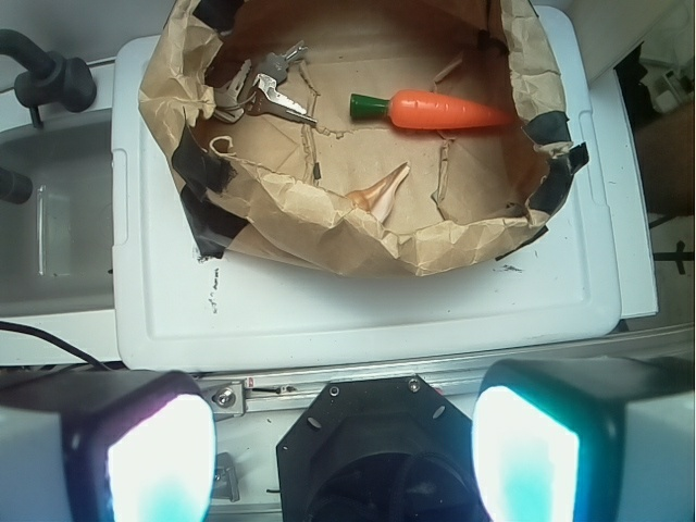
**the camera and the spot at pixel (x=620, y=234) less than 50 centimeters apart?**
Yes.

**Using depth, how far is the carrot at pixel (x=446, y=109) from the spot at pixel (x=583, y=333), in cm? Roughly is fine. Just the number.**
21

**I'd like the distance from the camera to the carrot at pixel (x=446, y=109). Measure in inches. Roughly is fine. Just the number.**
11

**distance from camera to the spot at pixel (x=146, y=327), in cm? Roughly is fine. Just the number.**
28

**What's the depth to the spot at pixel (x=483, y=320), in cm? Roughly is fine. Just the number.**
28

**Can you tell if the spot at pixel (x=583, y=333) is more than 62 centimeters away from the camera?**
No.

